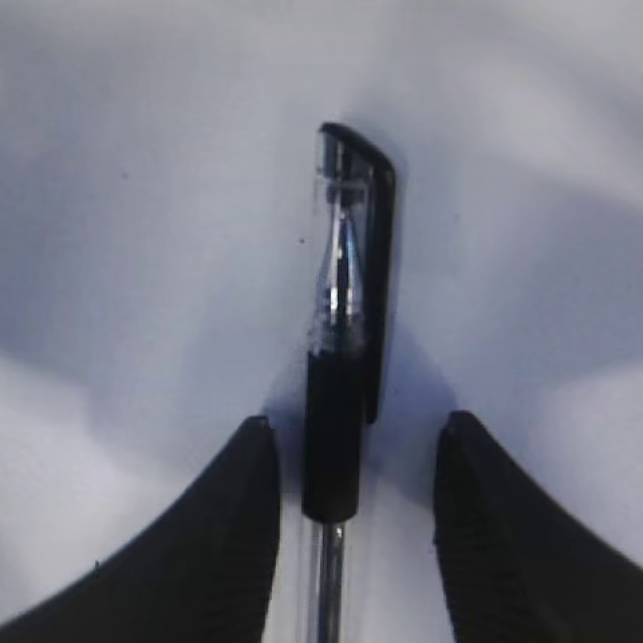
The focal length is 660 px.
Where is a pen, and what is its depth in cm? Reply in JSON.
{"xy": [354, 180], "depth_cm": 10.5}
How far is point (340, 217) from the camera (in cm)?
10.7
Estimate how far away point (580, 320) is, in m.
0.115
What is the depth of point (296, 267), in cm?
11.6
